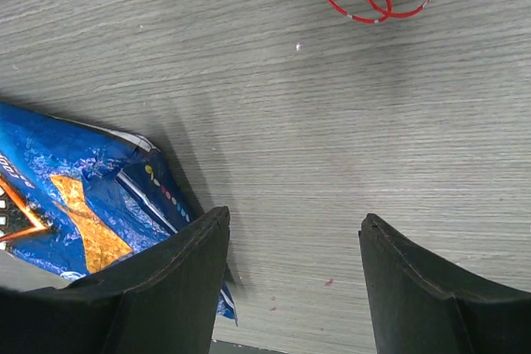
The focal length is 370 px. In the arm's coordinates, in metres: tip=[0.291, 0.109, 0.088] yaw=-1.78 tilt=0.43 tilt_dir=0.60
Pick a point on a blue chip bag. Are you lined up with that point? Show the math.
Blue chip bag: pixel (91, 197)
Spot straight below the gripper: (336, 139)
Error right in the image: about -0.157 m
Error up in the image: about -0.052 m
Image right, in the arm's axes = (cos(yaw), sin(yaw)) = (cos(-1.78), sin(-1.78)) = (-0.208, -0.978)
Image up, in the arm's axes = (-sin(yaw), cos(yaw)) = (0.978, -0.208)
Move = error right * image right + error up * image up = -0.157 * (-0.208, -0.978) + (-0.052) * (0.978, -0.208) = (-0.018, 0.164) m
Goal = tip + move = (0.291, 0.109) + (-0.018, 0.164) = (0.273, 0.273) m
Distance to move = sqrt((-0.018)^2 + 0.164^2) = 0.165 m
Lined up (within 0.02 m)? 0.165 >= 0.02, so no
